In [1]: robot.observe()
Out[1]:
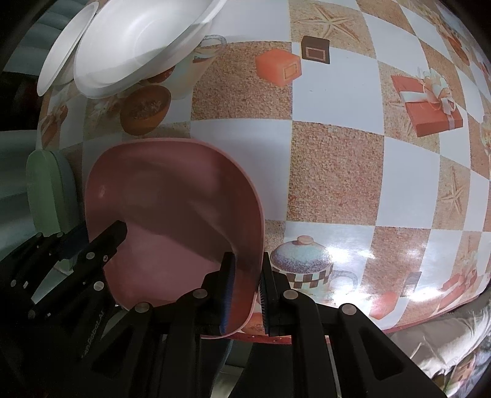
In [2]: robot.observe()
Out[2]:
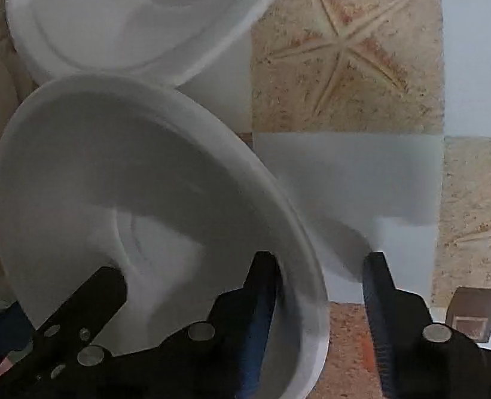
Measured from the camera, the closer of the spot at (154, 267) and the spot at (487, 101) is the spot at (487, 101).
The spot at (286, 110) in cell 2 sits seven inches from the camera.
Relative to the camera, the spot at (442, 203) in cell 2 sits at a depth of six inches.
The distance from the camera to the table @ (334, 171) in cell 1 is five inches.
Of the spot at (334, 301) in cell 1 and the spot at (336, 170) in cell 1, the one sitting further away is the spot at (334, 301) in cell 1.
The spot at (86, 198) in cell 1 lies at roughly four inches from the camera.
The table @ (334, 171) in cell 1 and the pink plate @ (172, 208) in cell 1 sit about five inches from each other.
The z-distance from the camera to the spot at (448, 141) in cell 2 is six inches.
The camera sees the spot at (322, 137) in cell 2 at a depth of seven inches.
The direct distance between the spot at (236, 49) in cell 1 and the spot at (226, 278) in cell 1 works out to six inches.
